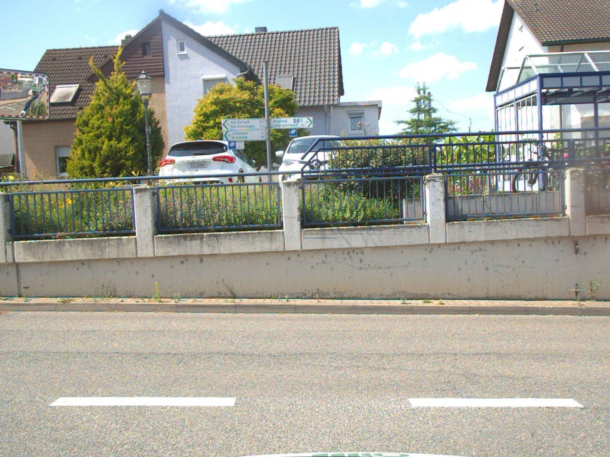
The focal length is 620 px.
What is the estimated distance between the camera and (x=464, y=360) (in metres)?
6.99

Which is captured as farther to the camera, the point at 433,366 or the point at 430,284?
the point at 430,284

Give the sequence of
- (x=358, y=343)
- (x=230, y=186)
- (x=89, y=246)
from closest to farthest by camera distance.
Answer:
(x=358, y=343) → (x=89, y=246) → (x=230, y=186)

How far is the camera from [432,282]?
10.9 meters

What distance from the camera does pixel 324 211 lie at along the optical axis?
11106mm

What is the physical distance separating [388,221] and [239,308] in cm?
301

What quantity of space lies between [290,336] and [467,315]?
3434mm

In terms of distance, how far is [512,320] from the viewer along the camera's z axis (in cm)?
977

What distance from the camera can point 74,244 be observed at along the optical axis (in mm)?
10792

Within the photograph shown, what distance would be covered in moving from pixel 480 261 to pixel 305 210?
10.7ft

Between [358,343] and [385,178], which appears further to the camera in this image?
[385,178]

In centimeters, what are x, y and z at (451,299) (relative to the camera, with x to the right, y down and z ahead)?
(260, 121, 1082)

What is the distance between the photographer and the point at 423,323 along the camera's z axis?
934cm

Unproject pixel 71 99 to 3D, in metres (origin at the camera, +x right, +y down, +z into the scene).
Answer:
(-12.04, -6.37, 32.27)

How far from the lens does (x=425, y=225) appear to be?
424 inches

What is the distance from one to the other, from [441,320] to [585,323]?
2.24 m

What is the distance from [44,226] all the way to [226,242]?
10.9 feet

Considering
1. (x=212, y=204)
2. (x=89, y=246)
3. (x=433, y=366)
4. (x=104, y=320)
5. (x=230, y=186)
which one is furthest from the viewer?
(x=230, y=186)

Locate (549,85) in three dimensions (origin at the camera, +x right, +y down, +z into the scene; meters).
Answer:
(5.42, -3.02, 13.40)

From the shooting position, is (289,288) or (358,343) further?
(289,288)

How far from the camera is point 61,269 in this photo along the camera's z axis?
1089 cm

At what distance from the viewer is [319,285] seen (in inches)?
428

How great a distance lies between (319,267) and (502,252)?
10.8ft
